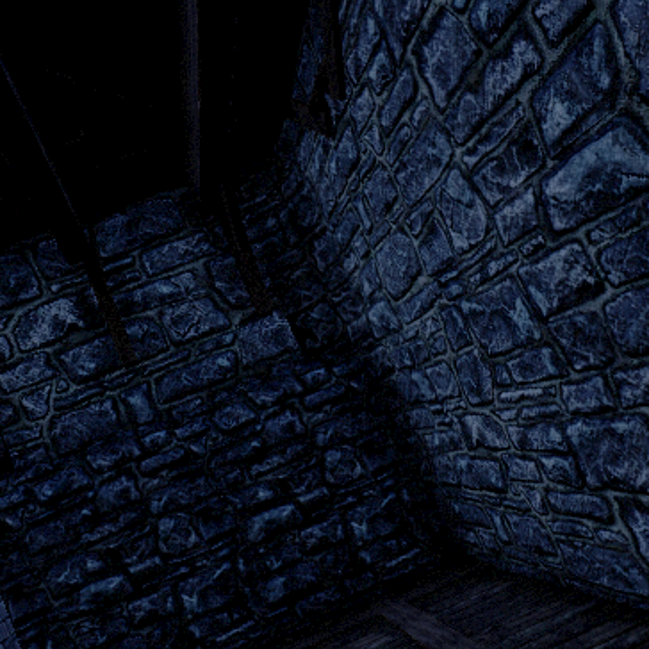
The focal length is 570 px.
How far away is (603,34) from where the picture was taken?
10.9 ft

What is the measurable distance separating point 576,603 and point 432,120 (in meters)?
4.04

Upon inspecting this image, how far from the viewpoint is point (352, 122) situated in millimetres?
6087

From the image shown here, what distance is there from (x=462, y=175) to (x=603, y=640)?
3.50 meters

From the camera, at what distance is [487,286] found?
483cm

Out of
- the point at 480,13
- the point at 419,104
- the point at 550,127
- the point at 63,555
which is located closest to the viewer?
the point at 550,127

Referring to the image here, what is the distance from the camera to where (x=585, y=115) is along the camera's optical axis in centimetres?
354

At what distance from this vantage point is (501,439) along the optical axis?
5.33 metres

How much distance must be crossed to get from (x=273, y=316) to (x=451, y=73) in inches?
159

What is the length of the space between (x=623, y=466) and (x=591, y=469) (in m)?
0.33

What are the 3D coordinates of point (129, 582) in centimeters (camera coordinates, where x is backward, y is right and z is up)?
(-611, -230, -304)

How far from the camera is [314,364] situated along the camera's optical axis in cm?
770

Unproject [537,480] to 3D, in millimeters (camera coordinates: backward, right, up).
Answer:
(-5001, 1787, -1358)

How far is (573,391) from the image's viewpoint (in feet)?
14.0

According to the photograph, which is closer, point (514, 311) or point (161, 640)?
point (514, 311)

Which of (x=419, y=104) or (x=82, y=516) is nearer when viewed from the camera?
(x=419, y=104)

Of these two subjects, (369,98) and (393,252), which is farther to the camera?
(393,252)

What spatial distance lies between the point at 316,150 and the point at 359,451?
12.0 ft

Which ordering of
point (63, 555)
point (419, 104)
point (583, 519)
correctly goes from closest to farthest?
point (583, 519), point (419, 104), point (63, 555)

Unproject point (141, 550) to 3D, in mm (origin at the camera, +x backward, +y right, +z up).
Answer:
(-6278, -2187, -2694)

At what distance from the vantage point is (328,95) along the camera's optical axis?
638 cm

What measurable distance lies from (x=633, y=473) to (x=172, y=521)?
15.5 ft

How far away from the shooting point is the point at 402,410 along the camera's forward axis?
23.9 feet
